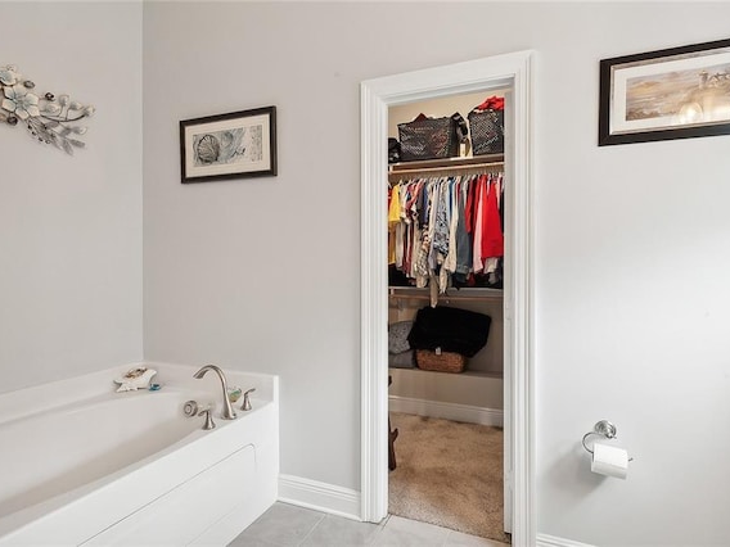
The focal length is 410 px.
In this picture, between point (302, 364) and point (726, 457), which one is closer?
point (726, 457)

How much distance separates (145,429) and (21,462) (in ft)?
1.62

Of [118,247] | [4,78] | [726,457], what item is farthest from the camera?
[118,247]

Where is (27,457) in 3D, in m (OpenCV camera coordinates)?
(-1.43, 0.78, 1.77)

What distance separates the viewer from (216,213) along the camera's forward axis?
2232 mm

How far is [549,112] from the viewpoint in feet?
5.18

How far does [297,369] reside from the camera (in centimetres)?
205

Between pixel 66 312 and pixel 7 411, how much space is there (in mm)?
491

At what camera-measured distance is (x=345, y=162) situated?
6.31ft

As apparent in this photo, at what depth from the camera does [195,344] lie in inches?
90.6

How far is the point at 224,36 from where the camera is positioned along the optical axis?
2190 millimetres

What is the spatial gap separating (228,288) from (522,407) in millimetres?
1547

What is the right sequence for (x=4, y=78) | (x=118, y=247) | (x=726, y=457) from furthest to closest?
1. (x=118, y=247)
2. (x=4, y=78)
3. (x=726, y=457)

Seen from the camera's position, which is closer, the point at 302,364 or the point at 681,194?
the point at 681,194

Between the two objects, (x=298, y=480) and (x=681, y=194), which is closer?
(x=681, y=194)

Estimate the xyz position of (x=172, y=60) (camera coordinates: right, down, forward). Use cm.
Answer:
(-108, -120, 234)

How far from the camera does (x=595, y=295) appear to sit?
5.01ft

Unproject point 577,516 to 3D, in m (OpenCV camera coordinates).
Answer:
(0.83, 0.95, 1.57)

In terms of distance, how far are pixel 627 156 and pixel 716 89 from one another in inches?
12.8

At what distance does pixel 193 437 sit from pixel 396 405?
1.98m

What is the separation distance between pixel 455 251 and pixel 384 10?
1.44 meters

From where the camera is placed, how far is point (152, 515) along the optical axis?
4.81ft

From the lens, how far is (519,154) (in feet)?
5.27
